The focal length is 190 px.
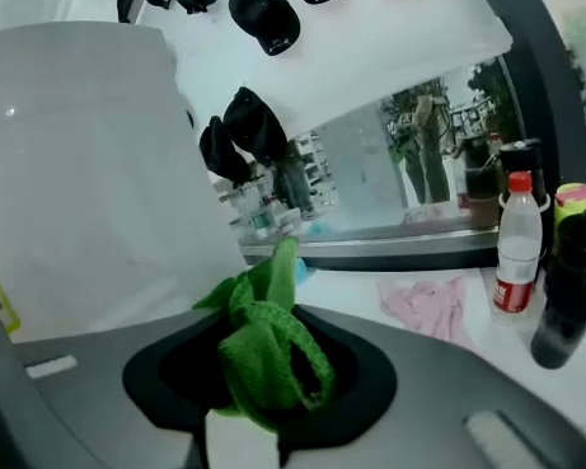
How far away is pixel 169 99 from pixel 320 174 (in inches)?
21.81

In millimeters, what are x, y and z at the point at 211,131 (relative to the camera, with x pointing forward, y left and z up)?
(567, 276, 357)

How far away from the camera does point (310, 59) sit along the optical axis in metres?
0.358

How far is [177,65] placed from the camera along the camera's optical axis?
21.84 inches

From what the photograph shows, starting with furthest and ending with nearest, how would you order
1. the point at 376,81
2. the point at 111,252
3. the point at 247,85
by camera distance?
1. the point at 247,85
2. the point at 376,81
3. the point at 111,252

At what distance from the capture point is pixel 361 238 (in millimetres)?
573

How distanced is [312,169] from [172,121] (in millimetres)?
551

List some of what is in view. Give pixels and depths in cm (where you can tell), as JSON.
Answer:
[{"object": "dispenser wall", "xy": [42, 183]}, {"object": "cloth", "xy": [266, 348], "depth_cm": 8.2}]

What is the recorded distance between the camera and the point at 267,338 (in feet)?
0.275

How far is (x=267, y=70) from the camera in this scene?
1.378 feet

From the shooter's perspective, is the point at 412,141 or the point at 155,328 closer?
the point at 155,328

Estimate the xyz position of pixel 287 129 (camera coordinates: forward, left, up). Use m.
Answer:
(0.487, 0.007, 0.292)

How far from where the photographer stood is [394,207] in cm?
55.8

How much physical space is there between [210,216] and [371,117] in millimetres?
495

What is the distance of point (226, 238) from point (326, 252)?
1.575 feet

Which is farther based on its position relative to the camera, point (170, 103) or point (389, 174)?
point (389, 174)

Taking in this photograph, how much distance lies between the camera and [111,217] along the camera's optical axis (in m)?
0.064

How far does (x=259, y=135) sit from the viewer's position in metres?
0.476
